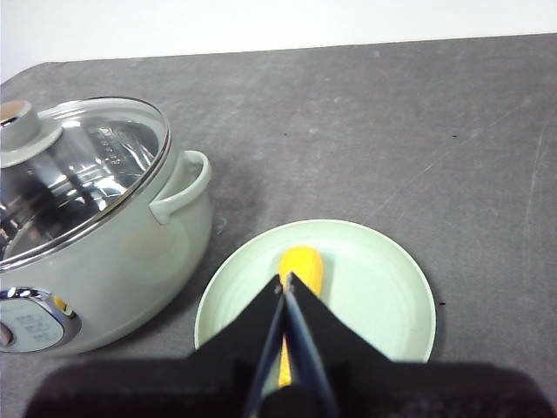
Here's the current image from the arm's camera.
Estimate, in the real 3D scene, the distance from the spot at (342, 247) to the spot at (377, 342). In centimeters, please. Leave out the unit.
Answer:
9.9
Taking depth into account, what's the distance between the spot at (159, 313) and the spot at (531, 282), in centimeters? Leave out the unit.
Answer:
33.7
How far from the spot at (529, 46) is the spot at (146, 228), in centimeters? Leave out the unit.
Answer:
63.1
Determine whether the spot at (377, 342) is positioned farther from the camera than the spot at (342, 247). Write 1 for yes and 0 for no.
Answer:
0
